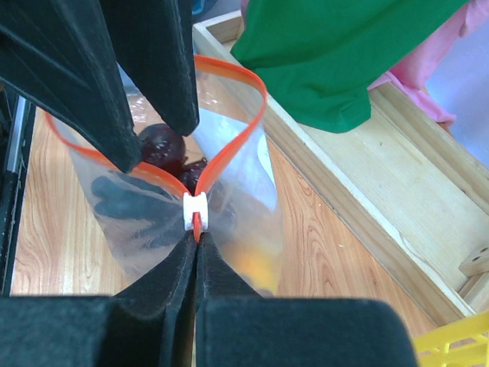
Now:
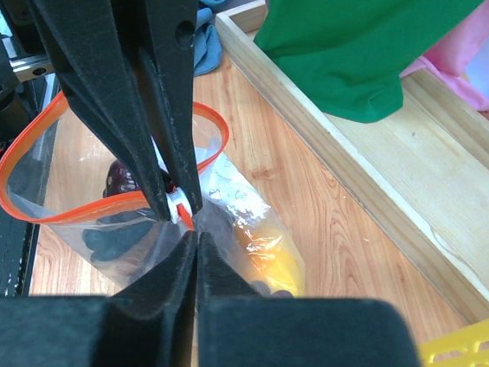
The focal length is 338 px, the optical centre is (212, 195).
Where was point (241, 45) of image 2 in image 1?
[218, 55]
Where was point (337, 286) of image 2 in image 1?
[315, 290]
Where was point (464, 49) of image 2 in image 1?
[424, 66]
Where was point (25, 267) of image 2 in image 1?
[2, 284]
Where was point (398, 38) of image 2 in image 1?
[367, 54]
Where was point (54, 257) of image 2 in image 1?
[33, 273]
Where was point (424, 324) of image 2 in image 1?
hidden
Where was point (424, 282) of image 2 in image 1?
[394, 284]
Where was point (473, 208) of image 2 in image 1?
[435, 213]
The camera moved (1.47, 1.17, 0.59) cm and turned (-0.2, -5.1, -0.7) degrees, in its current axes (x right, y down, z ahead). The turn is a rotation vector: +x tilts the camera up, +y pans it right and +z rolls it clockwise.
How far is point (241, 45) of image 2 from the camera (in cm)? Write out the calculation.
Same point in image 1: (218, 55)
Lens distortion: small
Without the rotation = (218, 55) rotated by (0.2, 5.1, 0.7) degrees = (250, 53)
Shift in x = 250 - 241 = 9 px, too small to triangulate
Estimated depth ≈ 52.3 cm
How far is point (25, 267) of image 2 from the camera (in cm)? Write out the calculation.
Same point in image 1: (2, 284)
Lens distortion: small
Without the rotation = (2, 284) rotated by (0.2, 5.1, 0.7) degrees = (41, 276)
Shift in x = 41 - 25 = 16 px
Pixels from centre = 41 - 212 = -171 px
Depth = (focal length * move right - pixels from centre * move ahead) / shift = (338 * 1.47 - (-171) * 0.59) / 16 = (496.86 - (-100.89)) / 16 = 597.75 / 16 = 37.4 cm
